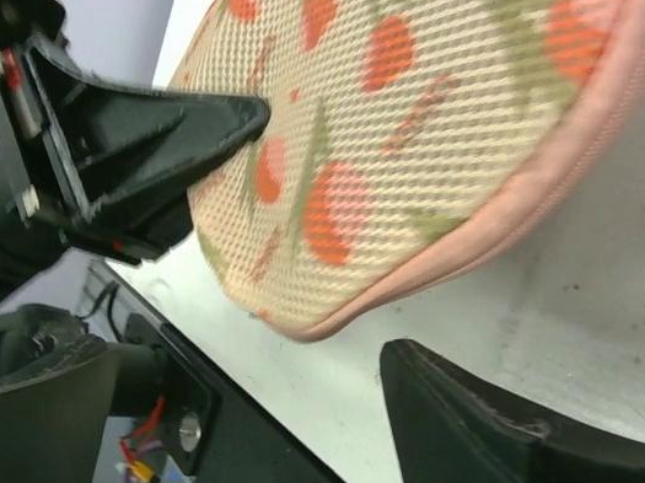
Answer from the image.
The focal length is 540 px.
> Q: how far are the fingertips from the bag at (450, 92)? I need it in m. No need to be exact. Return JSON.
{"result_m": 0.08}
